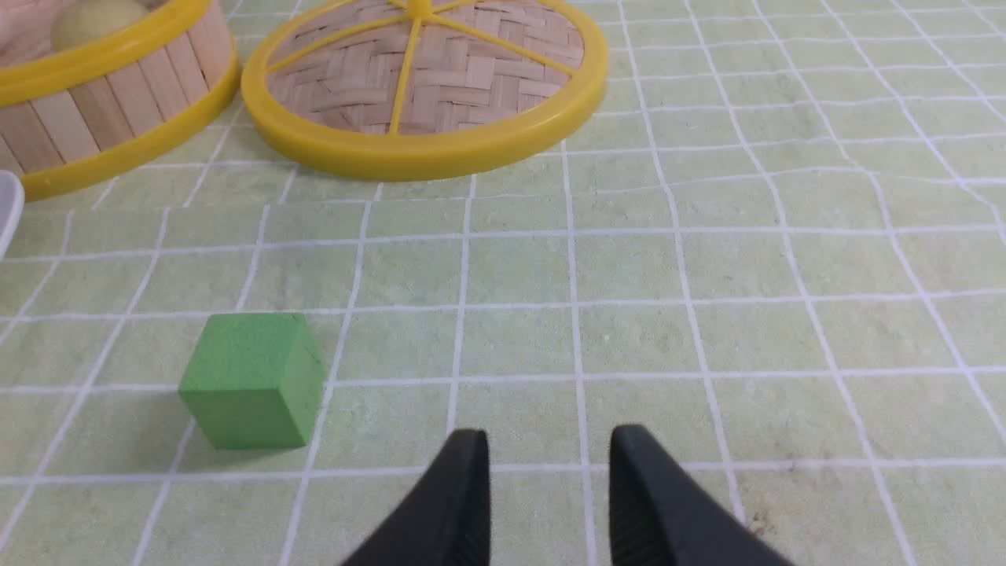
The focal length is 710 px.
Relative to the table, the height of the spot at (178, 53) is 4 centimeters.
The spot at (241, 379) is 3 centimeters above the table.
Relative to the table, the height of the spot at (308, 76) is 2 centimeters.
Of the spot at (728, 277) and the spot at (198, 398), the spot at (728, 277) is lower.
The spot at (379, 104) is 2 centimeters above the table.
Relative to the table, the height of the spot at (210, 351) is 3 centimeters.
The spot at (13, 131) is 4 centimeters above the table.
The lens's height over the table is 21 centimeters.
